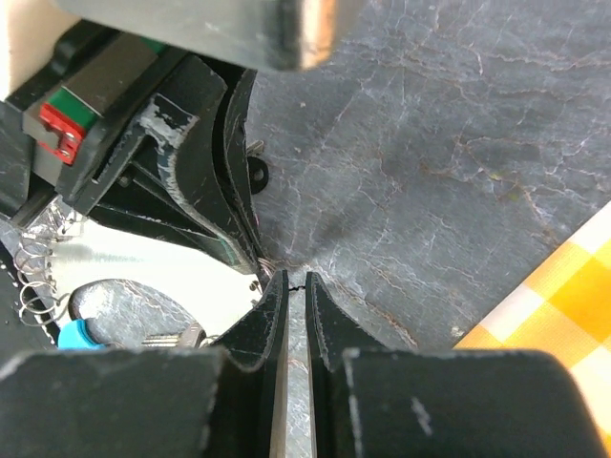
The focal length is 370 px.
<question>Need depth of point (389, 393) from the camera. Roughly is fine. Tell me briefly.</question>
<answer>The camera is separated from point (389, 393) by 32 millimeters.</answer>
<question>Estimate how far from the lens point (159, 89) is. Roughly is fine. Tell me briefly.</question>
<answer>The camera's distance to point (159, 89) comes out to 81 millimeters.</answer>
<question>Find the distance between point (296, 433) and the camera. Roughly is fine. Tell me briefly.</question>
<answer>The image puts point (296, 433) at a depth of 194 millimeters.</answer>
<question>How far are point (22, 97) and point (389, 393) from each other? Roughly is fine. Answer in a sentence.</question>
<answer>Point (389, 393) lies at a distance from point (22, 97) of about 83 millimeters.</answer>
